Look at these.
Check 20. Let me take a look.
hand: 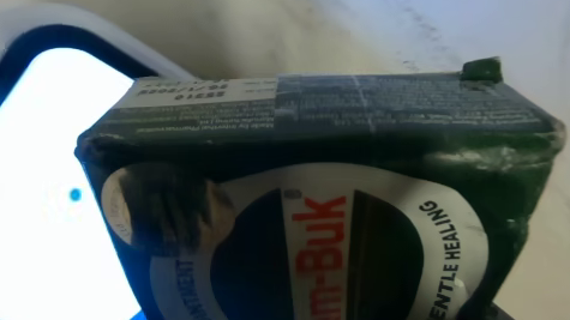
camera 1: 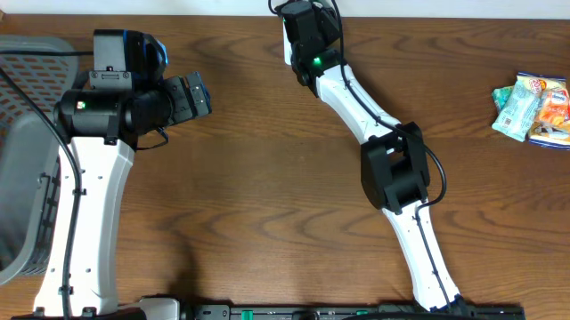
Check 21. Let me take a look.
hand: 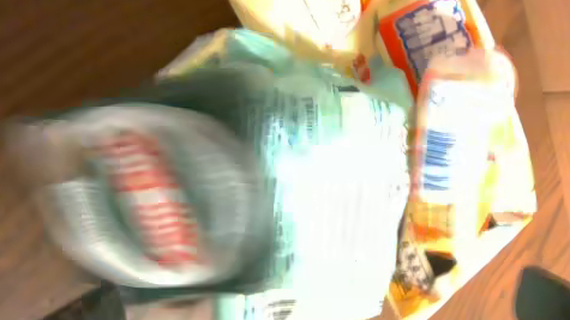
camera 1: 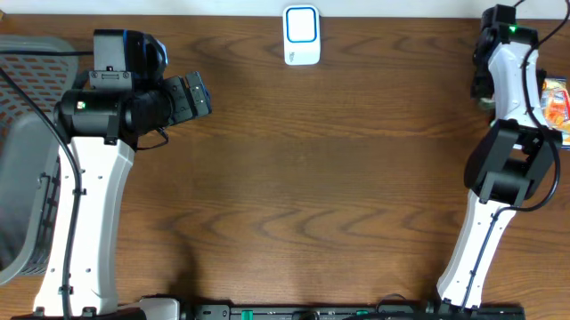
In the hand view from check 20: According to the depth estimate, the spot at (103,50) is 123 millimeters from the camera.
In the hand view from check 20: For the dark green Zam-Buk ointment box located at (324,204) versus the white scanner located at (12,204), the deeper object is the white scanner.
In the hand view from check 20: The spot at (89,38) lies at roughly 121 millimeters from the camera.
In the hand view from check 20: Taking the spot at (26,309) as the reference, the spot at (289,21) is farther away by 59 millimeters.
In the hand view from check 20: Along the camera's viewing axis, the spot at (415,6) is 149 millimeters out.
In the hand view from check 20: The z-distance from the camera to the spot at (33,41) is 111 millimeters.
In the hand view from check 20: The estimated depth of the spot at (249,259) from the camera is 59 millimeters.
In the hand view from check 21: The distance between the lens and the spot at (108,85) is 152 millimeters.
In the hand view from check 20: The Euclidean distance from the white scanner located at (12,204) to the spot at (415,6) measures 148 millimeters.
